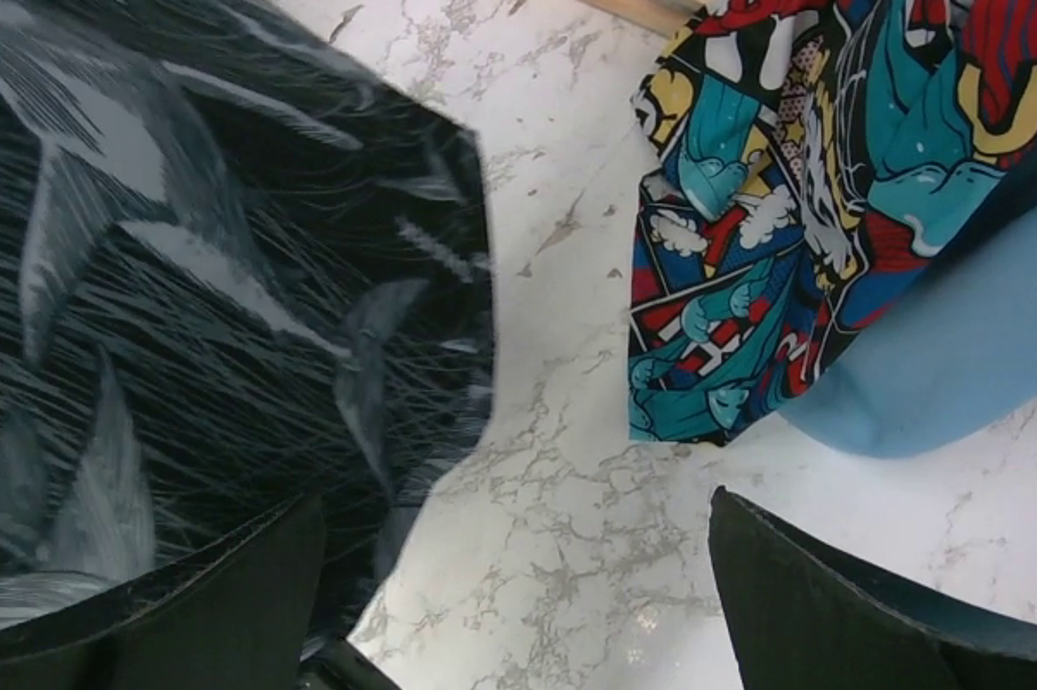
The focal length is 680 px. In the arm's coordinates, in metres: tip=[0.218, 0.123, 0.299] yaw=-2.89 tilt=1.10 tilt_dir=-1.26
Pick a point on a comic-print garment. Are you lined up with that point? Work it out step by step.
Comic-print garment: pixel (829, 137)
Spot straight below the gripper: (573, 551)
Gap right in the image: about 0.116 m
Gap up in the image: about 0.157 m
Image right, in the arm's axes = (cos(yaw), sin(yaw)) = (cos(-2.89), sin(-2.89)) = (-0.969, -0.249)
Image up, in the arm's axes = (-sin(yaw), cos(yaw)) = (0.249, -0.969)
Move = gap right * image right + gap up * image up = 0.116 * (-0.969, -0.249) + 0.157 * (0.249, -0.969) = (-0.073, -0.181) m
Target = tip + move = (0.218, 0.123) + (-0.073, -0.181) = (0.145, -0.058) m
Distance to move = sqrt((-0.073)^2 + (-0.181)^2) = 0.195 m
Lined up (within 0.02 m)? 0.195 >= 0.02, so no
